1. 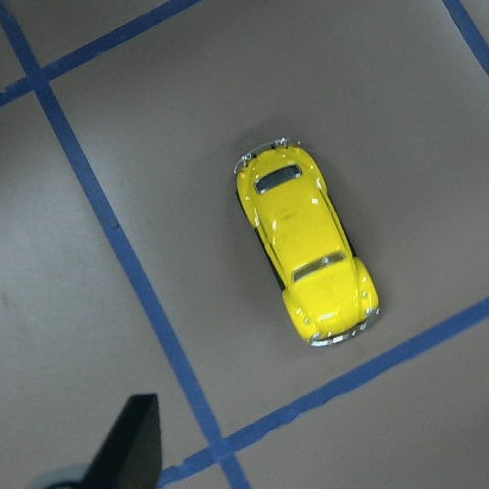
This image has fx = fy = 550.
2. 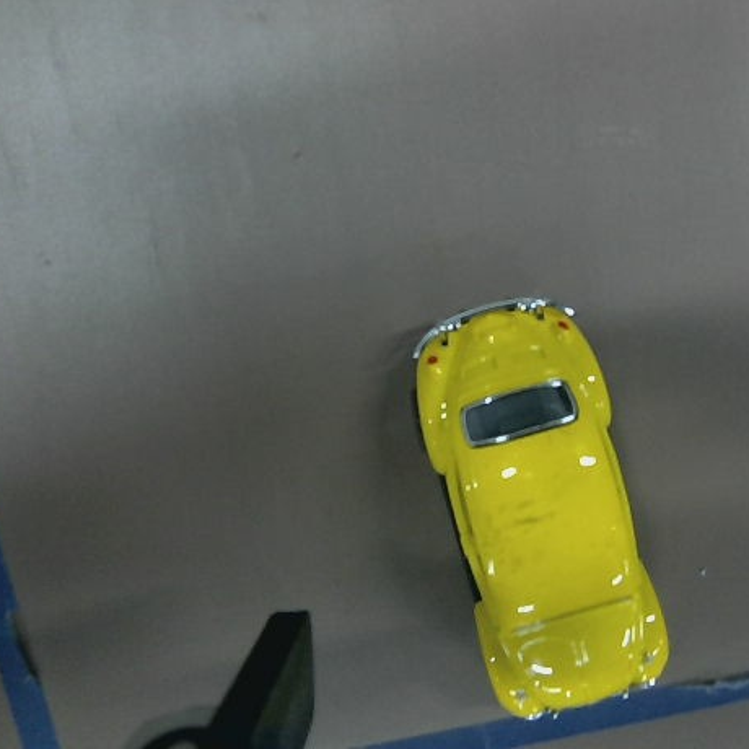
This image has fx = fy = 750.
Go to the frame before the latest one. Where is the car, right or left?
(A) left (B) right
(B) right
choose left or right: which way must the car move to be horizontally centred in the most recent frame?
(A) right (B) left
(B) left
